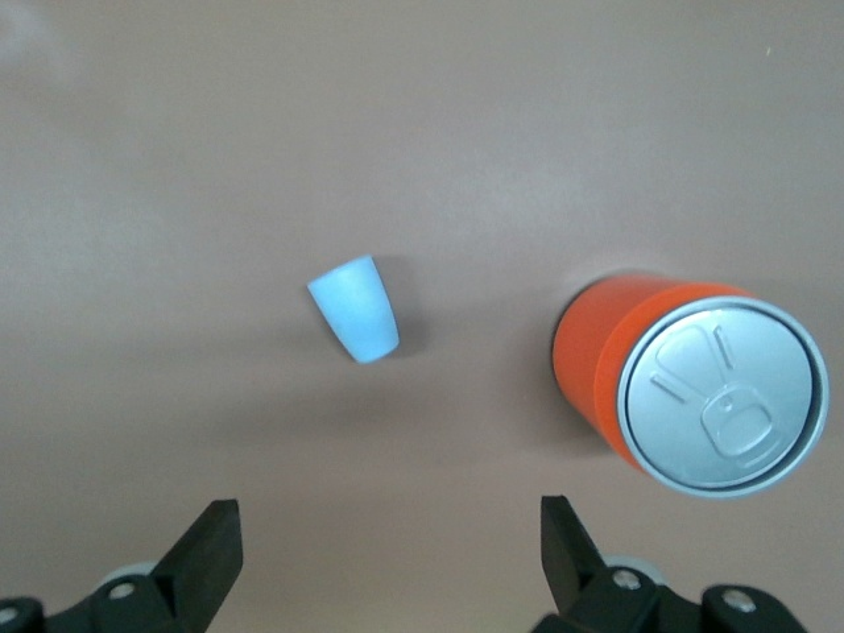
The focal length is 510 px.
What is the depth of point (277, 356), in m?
0.619
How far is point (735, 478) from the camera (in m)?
0.412
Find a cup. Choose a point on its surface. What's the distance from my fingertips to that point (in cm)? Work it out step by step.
Where the fingertips would meet: at (391, 504), depth: about 16.4 cm
Cup: at (354, 310), depth: about 53.9 cm
Ahead = object depth - fingertip depth = 53.9 - 16.4 = 37.5 cm
Right of the fingertips: about -6.4 cm
Down from the fingertips: about -6.8 cm
Straight-line distance = sqrt(ahead^2 + right^2 + down^2) = sqrt(37.5^2 + (-6.4)^2 + (-6.8)^2) = 38.6 cm
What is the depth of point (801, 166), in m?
0.568
